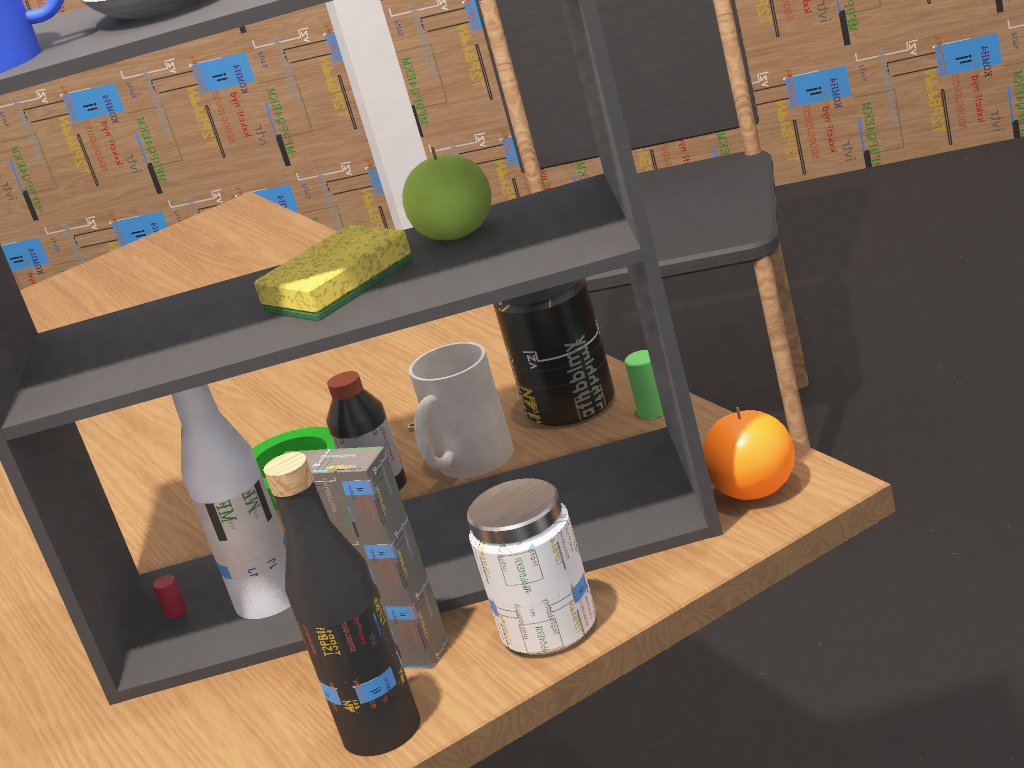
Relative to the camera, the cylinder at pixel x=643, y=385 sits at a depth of 5 ft.
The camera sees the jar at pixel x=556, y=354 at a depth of 5 ft.
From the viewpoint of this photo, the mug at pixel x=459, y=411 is 5 ft away.
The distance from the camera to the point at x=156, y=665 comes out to 5 ft.
